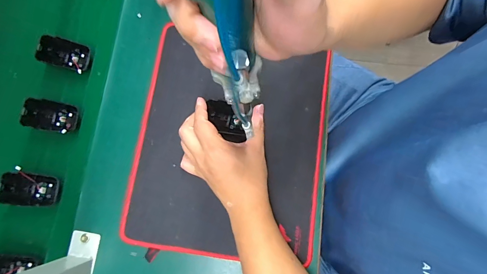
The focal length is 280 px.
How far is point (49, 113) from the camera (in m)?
0.402
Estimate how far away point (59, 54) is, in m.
0.426
